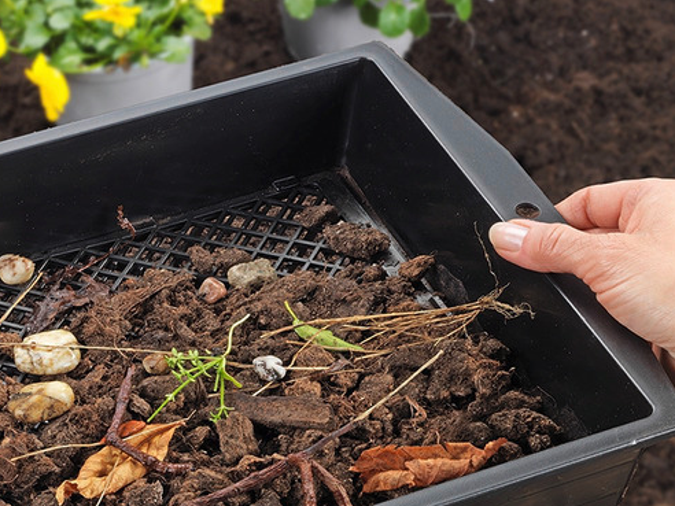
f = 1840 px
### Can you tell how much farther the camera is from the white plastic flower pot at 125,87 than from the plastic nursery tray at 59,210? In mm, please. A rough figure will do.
329

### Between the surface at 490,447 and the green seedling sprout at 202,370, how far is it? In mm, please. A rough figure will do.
107

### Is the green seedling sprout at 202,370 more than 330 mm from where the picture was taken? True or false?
True.

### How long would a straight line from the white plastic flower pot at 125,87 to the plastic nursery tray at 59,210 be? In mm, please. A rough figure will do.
343

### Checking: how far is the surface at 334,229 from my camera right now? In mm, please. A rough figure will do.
725

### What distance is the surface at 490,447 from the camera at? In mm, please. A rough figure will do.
642

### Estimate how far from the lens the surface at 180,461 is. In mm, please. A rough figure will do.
653

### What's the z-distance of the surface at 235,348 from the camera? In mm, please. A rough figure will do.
685

